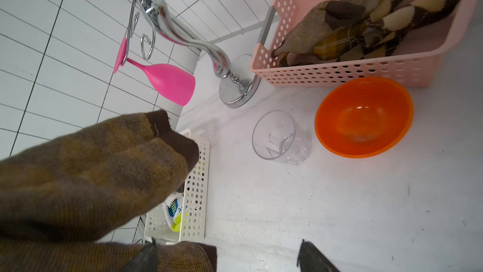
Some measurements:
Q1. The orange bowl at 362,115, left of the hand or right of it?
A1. right

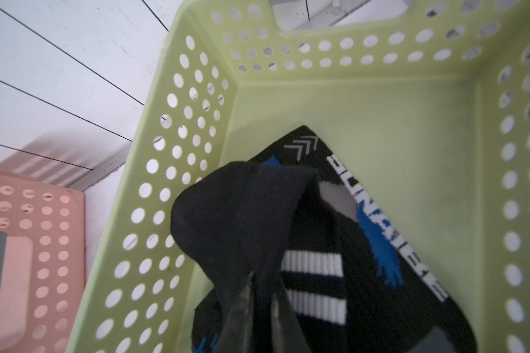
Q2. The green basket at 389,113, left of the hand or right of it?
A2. right

